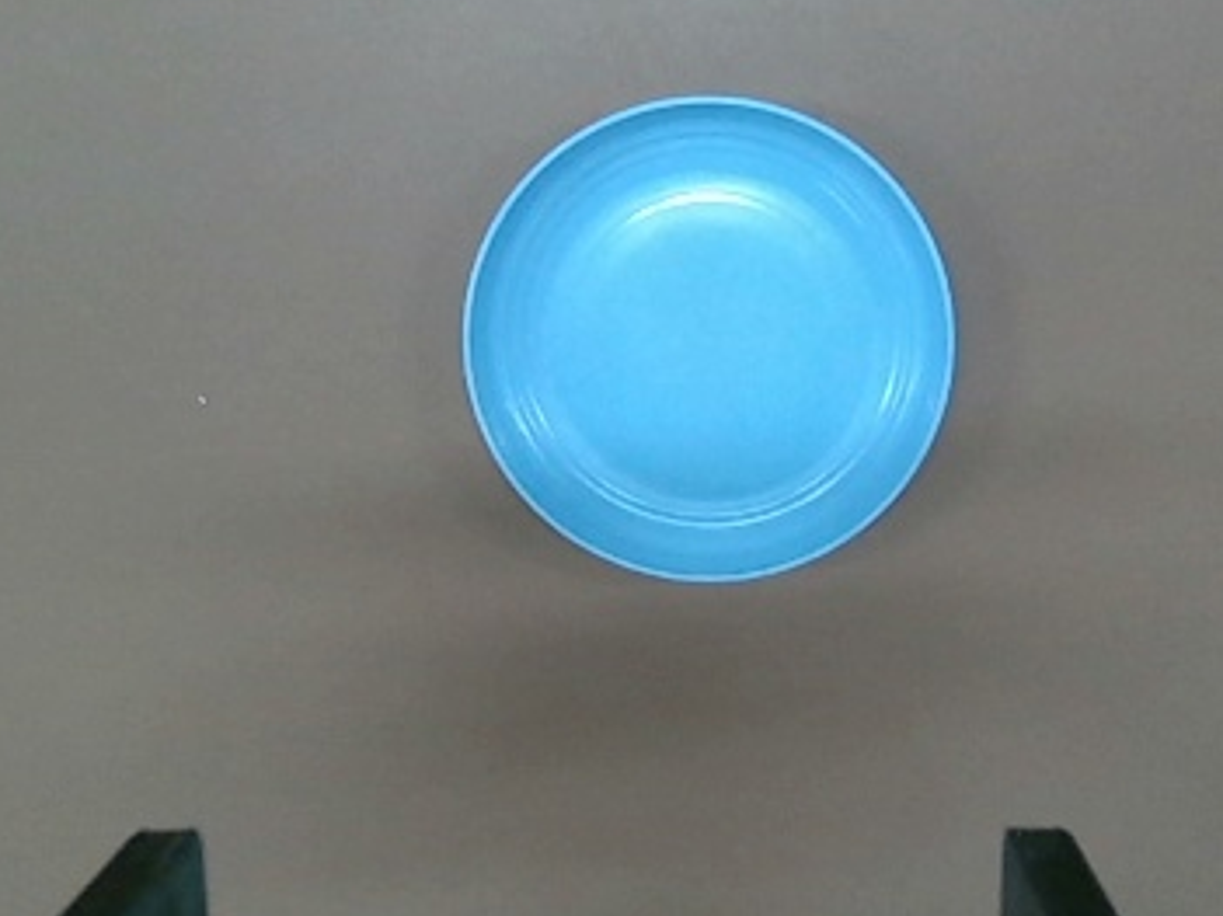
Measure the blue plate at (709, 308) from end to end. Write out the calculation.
Physical size ≈ 19.6 cm
Endpoints: (465, 339), (952, 339)
Size in the image = 952 - 465 = 487 px
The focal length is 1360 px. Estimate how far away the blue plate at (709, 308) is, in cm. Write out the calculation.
Distance = focal length × physical size / size in the image = 1360 × 19.6 / 487 = 54.7 cm
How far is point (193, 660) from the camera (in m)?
0.59
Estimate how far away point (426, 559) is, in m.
0.58
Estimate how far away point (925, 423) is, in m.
0.55
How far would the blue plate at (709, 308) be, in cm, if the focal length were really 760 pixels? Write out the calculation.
Distance = focal length × physical size / size in the image = 760 × 19.6 / 487 = 30.6 cm
